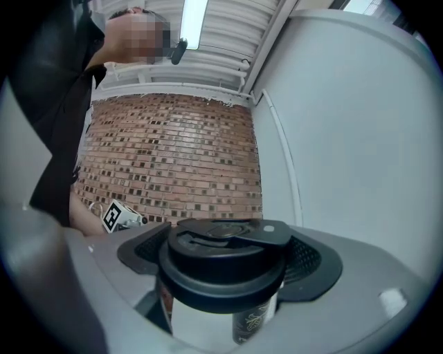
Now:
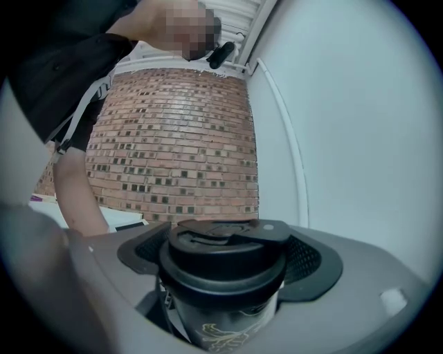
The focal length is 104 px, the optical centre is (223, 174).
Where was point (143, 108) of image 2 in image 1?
[156, 139]
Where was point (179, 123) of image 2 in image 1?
[191, 157]
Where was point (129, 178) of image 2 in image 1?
[146, 209]
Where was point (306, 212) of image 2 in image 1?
hidden
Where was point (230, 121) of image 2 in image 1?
[238, 154]
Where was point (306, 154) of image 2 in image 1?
[304, 197]
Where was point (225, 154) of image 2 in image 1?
[234, 187]
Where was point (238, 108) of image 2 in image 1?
[244, 140]
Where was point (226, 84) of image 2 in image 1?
[233, 113]
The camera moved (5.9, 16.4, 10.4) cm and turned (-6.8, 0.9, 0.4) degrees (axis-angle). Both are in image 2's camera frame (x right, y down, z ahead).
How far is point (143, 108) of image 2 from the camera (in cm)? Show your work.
Same point in image 1: (156, 139)
Lens distortion: too large to triangulate
Depth ~ 71.3 cm
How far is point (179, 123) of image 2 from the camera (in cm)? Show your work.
Same point in image 1: (191, 157)
Lens distortion: too large to triangulate
Depth ~ 76.6 cm
